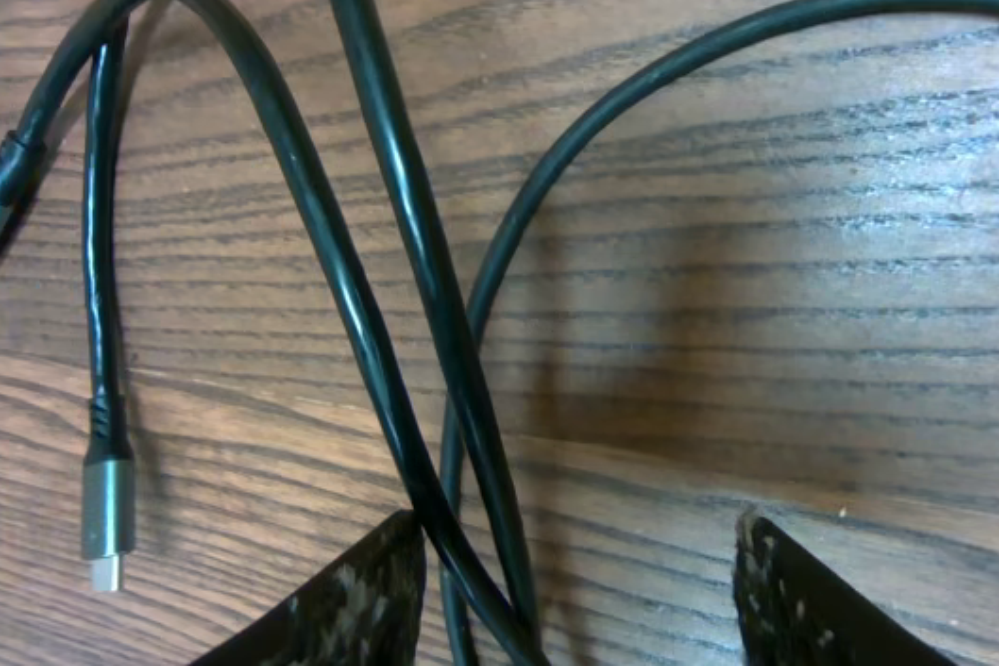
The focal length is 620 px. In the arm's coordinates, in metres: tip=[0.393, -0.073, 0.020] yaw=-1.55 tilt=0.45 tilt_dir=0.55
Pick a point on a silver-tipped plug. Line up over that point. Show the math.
Silver-tipped plug: at (106, 508)
Spot straight below the gripper: (611, 492)
Offset right in the picture ~ -0.112 m
Offset up in the picture ~ -0.010 m
Picture right, in the arm's axes = (cos(yaw), sin(yaw)) = (cos(-1.55), sin(-1.55)) = (0.021, -1.000)
Picture up, in the arm's axes = (-sin(yaw), cos(yaw)) = (1.000, 0.021)
Move = offset right * picture right + offset up * picture up = -0.112 * (0.021, -1.000) + (-0.010) * (1.000, 0.021) = (-0.012, 0.112) m
Target = tip + move = (0.393, -0.073) + (-0.012, 0.112) = (0.381, 0.039) m
Distance to move = sqrt((-0.012)**2 + 0.112**2) = 0.113 m
Lined up before moving (within 0.02 m)? 0.113 >= 0.02, so no
